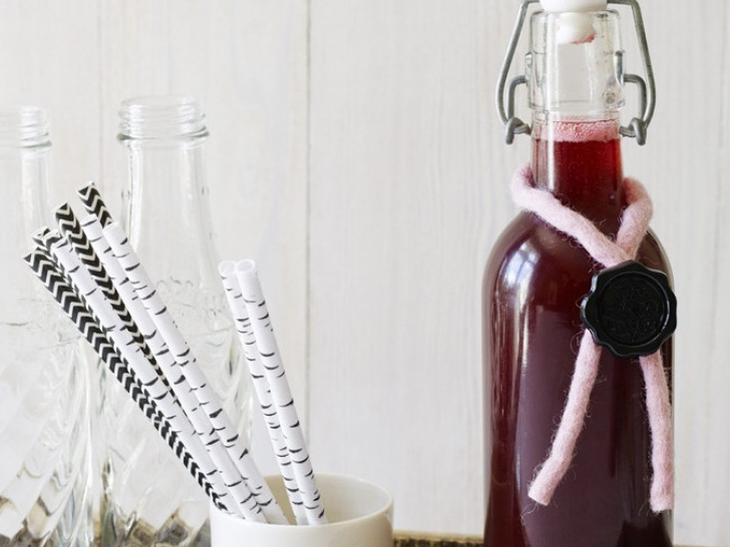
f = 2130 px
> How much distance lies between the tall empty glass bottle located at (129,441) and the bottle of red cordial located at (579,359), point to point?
192 mm.
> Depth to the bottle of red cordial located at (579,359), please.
739 mm.
